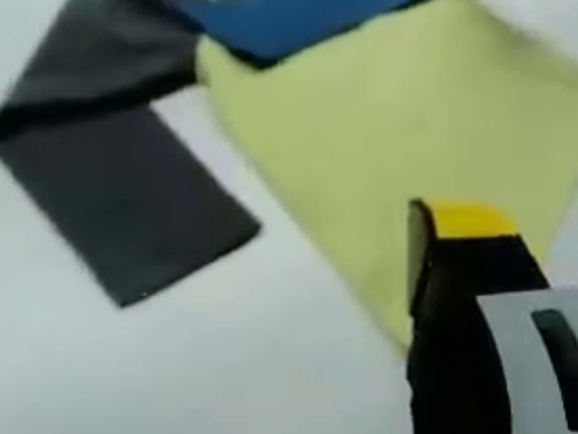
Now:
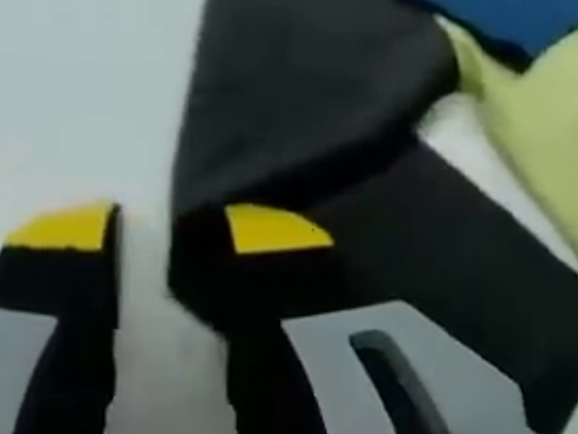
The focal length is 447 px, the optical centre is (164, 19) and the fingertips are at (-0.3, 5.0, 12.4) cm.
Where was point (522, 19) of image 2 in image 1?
[279, 29]
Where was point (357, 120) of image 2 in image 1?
[82, 93]
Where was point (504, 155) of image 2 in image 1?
[221, 122]
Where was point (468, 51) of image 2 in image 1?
[212, 57]
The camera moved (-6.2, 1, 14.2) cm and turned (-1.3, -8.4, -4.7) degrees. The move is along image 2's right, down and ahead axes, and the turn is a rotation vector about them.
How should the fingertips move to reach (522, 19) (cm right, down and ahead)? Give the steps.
In image 1: (279, 29)
Lens distortion: too large to triangulate
Estimated depth ~ 19.9 cm
Right of the camera ~ 21.0 cm
Down from the camera ~ 0.0 cm
Offset = (right, down, depth) - fingertips = (21.0, 0.0, 19.9) - (-0.3, 5.0, 12.4) = (21.3, -5.0, 7.5) cm
If I closed now, would that point be between the fingertips? no
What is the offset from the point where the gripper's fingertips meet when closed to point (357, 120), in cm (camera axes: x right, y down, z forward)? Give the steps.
In image 1: (82, 93)
Lens distortion: too large to triangulate
Estimated depth ~ 14.2 cm
Right of the camera ~ 6.7 cm
Down from the camera ~ 3.5 cm
Offset = (right, down, depth) - fingertips = (6.7, 3.5, 14.2) - (-0.3, 5.0, 12.4) = (7.0, -1.5, 1.8) cm
If I closed now, would that point be between the fingertips? no
